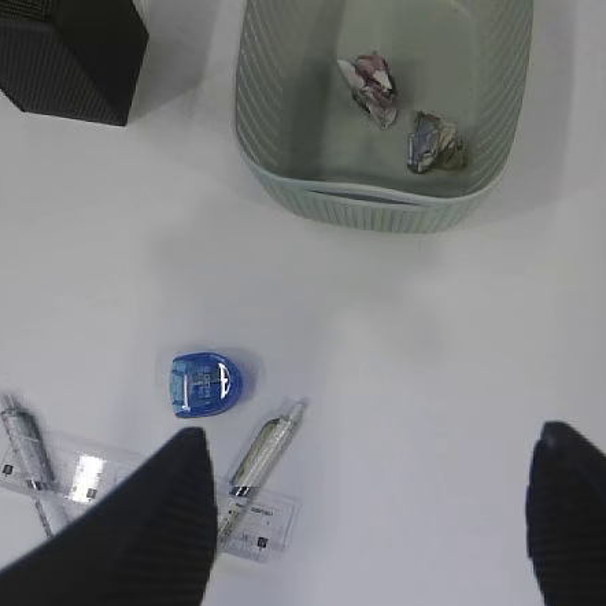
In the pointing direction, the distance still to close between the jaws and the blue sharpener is 241 mm.
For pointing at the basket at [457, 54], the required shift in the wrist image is up.
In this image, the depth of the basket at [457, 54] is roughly 462 mm.
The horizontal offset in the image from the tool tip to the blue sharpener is 91 mm left.
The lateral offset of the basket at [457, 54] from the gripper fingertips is 70 mm right.
